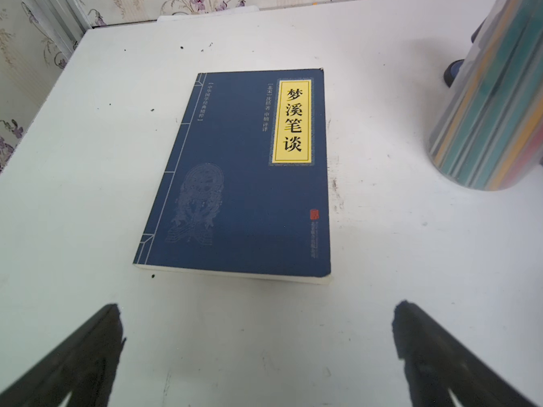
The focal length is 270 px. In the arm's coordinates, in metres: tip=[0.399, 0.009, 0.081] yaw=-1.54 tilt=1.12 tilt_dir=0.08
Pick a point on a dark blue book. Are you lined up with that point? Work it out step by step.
Dark blue book: at (243, 185)
Where the gripper would land if lowered vertically: (279, 341)
Error right in the image ≈ -0.024 m
Error up in the image ≈ 0.094 m
Image right, in the arm's axes = (cos(yaw), sin(yaw)) = (cos(-1.54), sin(-1.54)) = (0.031, -1.000)
Image up, in the arm's axes = (-sin(yaw), cos(yaw)) = (1.000, 0.031)
Move = error right × image right + error up × image up = -0.024 × (0.031, -1.000) + 0.094 × (1.000, 0.031) = (0.093, 0.027) m
New position = tip + move = (0.399, 0.009) + (0.093, 0.027) = (0.492, 0.036) m
Distance to move = √(0.093² + 0.027²) = 0.097 m
Lined up (within 0.02 m)? 0.097 ≥ 0.02, so no
